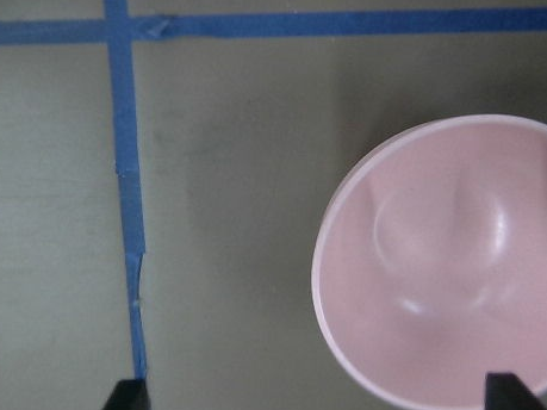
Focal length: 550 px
Along the viewing direction, how far away is the surface at 207,377? 277mm
What's the distance to the surface at 284,144 from the camera position? 245mm
Find out if the surface at 51,238 is farther than 400mm from the camera
(yes/no) no
Tell me how far it is between the surface at 345,106 and the surface at 93,129. 110mm
What distance separates the surface at 148,91 from the camera? 237mm
what depth is the surface at 93,129 at 241mm
